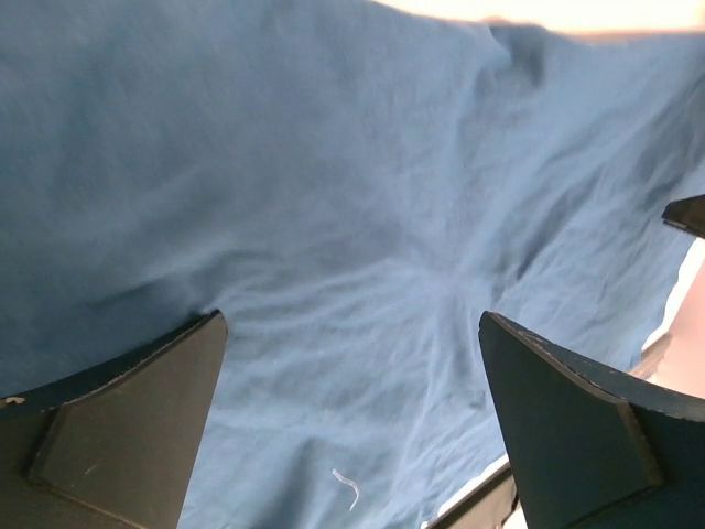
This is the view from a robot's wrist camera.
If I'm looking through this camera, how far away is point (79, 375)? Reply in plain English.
Point (79, 375) is at a depth of 9cm.
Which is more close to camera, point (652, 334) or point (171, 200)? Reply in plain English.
Weighing point (652, 334) against point (171, 200) for camera distance, the nearer is point (171, 200).
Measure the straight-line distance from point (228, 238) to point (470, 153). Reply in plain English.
Measured in 3D, the distance from point (228, 238) to point (470, 153) is 11cm.
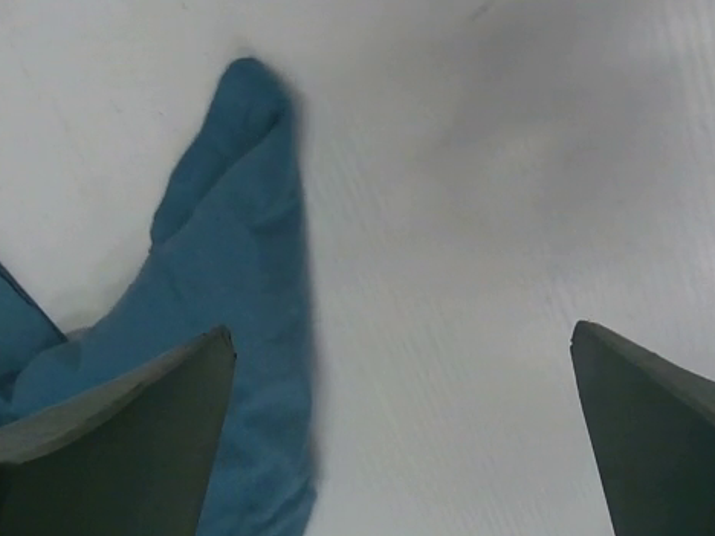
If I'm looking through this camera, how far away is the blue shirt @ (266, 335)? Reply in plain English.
The blue shirt @ (266, 335) is at a depth of 30cm.
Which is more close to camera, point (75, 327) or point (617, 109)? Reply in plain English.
Weighing point (75, 327) against point (617, 109) for camera distance, the nearer is point (617, 109).
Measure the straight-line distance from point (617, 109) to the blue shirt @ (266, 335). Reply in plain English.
Measured in 3D, the distance from point (617, 109) to the blue shirt @ (266, 335) is 19cm.
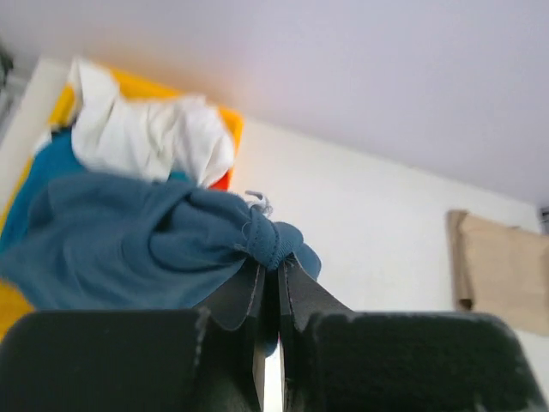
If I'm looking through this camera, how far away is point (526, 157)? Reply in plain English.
Point (526, 157) is at a depth of 63cm.
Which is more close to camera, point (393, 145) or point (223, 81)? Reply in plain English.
Weighing point (393, 145) against point (223, 81) for camera distance, the nearer is point (223, 81).
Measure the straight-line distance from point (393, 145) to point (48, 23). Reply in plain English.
Measured in 3D, the distance from point (393, 145) to point (48, 23) is 58cm.
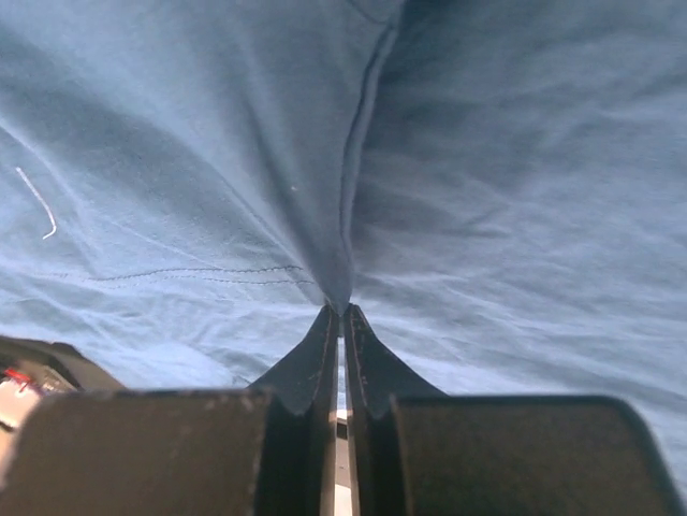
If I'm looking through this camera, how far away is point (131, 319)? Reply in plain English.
Point (131, 319) is at a depth of 23cm.
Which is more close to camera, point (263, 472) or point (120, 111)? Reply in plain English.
Weighing point (263, 472) against point (120, 111) for camera distance, the nearer is point (263, 472).
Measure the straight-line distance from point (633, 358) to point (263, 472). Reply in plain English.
Measured in 3D, the distance from point (633, 358) to point (263, 472) is 16cm.
